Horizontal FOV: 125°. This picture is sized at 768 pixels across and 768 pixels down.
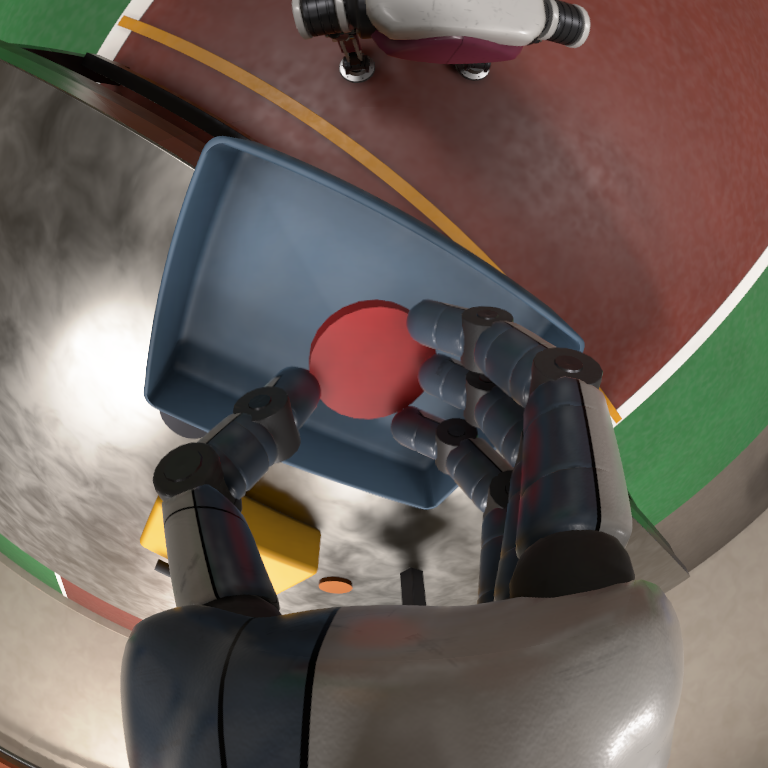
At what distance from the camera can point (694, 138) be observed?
705 mm

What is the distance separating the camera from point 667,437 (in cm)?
156.1

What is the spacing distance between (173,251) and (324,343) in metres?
0.11

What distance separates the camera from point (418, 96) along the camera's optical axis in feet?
2.44

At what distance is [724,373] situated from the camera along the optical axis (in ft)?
4.33

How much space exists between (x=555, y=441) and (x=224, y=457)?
8.5 centimetres

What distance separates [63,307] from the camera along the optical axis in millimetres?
209

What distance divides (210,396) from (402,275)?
6.48 inches

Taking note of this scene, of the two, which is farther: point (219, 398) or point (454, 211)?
point (454, 211)

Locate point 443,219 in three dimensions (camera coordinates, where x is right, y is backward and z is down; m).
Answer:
(0.174, -0.947, -0.482)

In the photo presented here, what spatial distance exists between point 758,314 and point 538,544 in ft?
7.58

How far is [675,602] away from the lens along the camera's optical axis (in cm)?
342.4

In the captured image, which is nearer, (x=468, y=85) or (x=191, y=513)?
(x=191, y=513)

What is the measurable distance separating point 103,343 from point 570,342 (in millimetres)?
359

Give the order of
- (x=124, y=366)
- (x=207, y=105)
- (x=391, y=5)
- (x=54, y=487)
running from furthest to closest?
(x=207, y=105) → (x=54, y=487) → (x=391, y=5) → (x=124, y=366)

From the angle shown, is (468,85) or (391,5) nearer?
(391,5)

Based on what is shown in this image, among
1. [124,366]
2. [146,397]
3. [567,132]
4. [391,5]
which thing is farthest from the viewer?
[567,132]

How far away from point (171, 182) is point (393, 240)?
150 mm

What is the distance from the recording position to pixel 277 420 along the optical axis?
0.11 metres

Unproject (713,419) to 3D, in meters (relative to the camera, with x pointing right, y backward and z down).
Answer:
(2.067, -1.518, 0.223)

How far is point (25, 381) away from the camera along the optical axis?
0.25 metres

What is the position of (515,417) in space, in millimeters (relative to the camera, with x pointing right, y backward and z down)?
(38, -97, 10)

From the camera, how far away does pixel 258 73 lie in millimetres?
673
